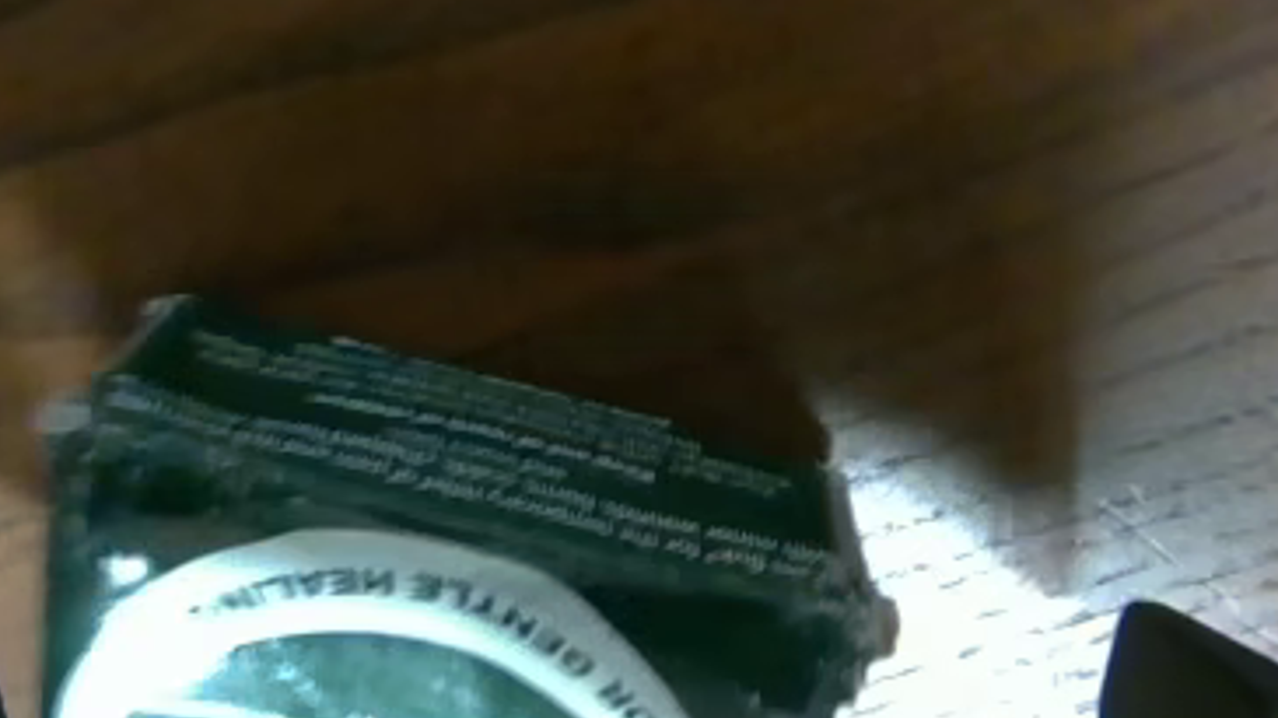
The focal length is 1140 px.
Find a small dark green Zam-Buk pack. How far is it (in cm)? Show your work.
Location: (474, 628)
Endpoints: (52, 626), (881, 650)
Size in pixels = √((881 − 52)² + (650 − 626)²) = 829 px
Actual size ≈ 6.3 cm
Depth = focal length × actual size ÷ size in pixels = 1140 × 6.3 ÷ 829 = 8.7 cm
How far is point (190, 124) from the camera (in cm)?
10.0
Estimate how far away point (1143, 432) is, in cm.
10.0
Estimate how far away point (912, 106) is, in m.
0.092
